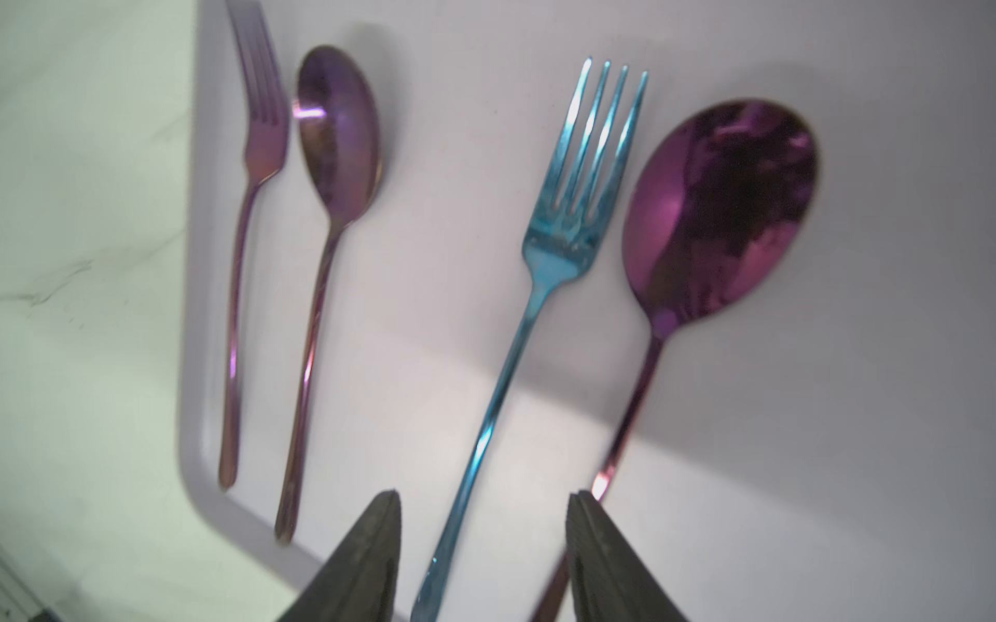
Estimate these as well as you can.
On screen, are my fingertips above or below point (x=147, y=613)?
above
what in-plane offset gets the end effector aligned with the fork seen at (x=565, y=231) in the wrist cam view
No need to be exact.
2 cm to the right; 6 cm up
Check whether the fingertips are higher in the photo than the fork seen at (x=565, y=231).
no
